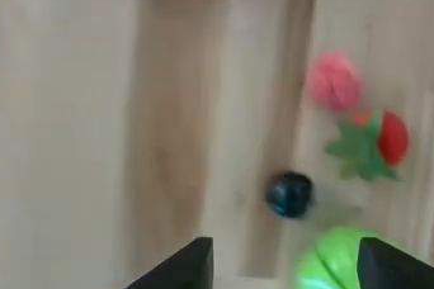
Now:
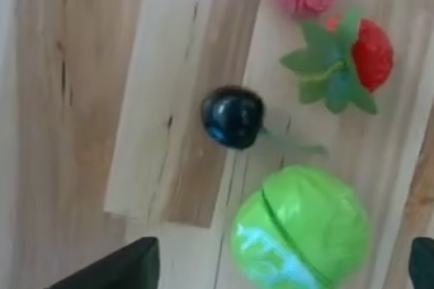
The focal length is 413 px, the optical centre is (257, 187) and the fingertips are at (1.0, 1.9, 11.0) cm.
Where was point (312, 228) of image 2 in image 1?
[355, 273]
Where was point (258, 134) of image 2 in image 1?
[308, 205]
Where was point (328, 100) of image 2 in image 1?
[361, 175]
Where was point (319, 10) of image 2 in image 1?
[349, 109]
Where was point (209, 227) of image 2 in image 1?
[275, 277]
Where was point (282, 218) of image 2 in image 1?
[335, 269]
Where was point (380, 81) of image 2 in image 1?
[400, 159]
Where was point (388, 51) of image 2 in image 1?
[405, 134]
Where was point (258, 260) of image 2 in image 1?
out of view
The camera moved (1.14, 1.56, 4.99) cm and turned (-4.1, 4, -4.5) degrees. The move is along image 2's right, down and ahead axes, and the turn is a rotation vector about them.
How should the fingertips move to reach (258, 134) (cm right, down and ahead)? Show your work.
Match in image 1: (308, 205)
Lens distortion: small
Corrected for the turn = (308, 205) rotated by (4.1, -4, 4.5) degrees = (279, 178)
Shift in y = 178 - 134 = 44 px
Pixels from centre = 178 - 187 = -9 px
Depth = (focal length * move down - pixels from centre * move ahead) / shift = (413 * 1.56 - (-9) * 4.99) / 44 = (644.28 - (-44.91)) / 44 = 689.19 / 44 = 15.7 cm
Right of the camera = (x - centre x) * depth / focal length = (258 - 257) * 15.7 / 413 = 0.0 cm
Down from the camera = (y - centre y) * depth / focal length = (134 - 187) * 15.7 / 413 = -2.0 cm
Offset = (right, down, depth) - fingertips = (0.0, -2.0, 15.7) - (1.0, 1.9, 11.0) = (-1.0, -3.9, 4.7) cm
Would closing now pinch that exact spot? no
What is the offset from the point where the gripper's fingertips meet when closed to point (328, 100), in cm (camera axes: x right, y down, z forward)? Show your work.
Match in image 1: (361, 175)
Lens distortion: small
Corrected for the turn = (361, 175) rotated by (4.1, -4, 4.5) degrees = (333, 153)
Shift in y = 153 - 100 = 53 px
Pixels from centre = 153 - 187 = -34 px
Depth = (focal length * move down - pixels from centre * move ahead) / shift = (413 * 1.56 - (-34) * 4.99) / 53 = (644.28 - (-169.66)) / 53 = 813.94 / 53 = 15.4 cm
Right of the camera = (x - centre x) * depth / focal length = (328 - 257) * 15.4 / 413 = 2.6 cm
Down from the camera = (y - centre y) * depth / focal length = (100 - 187) * 15.4 / 413 = -3.2 cm
Offset = (right, down, depth) - fingertips = (2.6, -3.2, 15.4) - (1.0, 1.9, 11.0) = (1.6, -5.1, 4.4) cm
Would closing now pinch that exact spot? no
